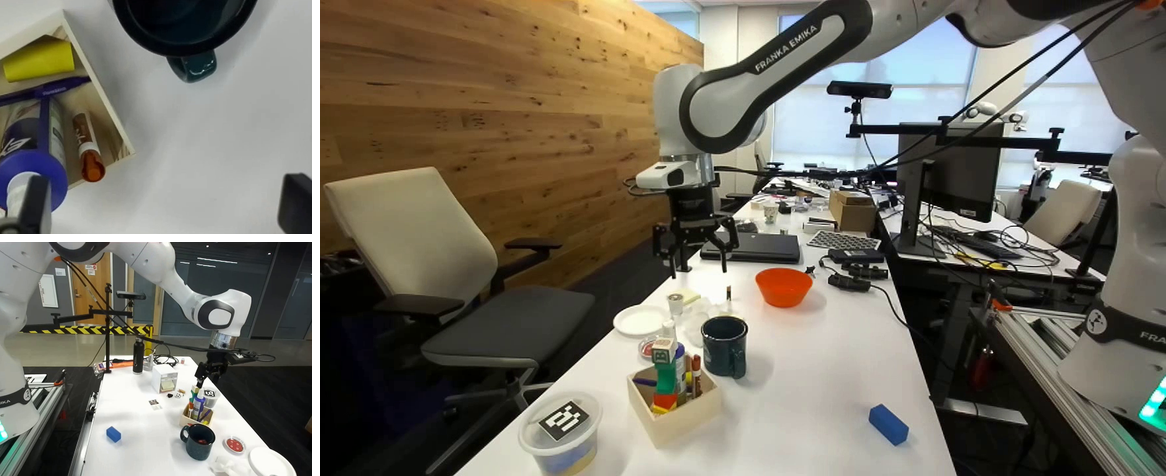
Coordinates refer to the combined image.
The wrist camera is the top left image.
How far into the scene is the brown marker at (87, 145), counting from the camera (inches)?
13 in, roughly.
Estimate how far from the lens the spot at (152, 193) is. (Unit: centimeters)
It's roughly 46 cm from the lens.
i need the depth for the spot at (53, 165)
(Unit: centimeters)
It's roughly 27 cm from the lens.
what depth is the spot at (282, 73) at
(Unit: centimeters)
Its depth is about 44 cm.
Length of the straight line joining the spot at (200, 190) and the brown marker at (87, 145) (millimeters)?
Estimated: 180 mm.
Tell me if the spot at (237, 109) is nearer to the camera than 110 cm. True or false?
True.
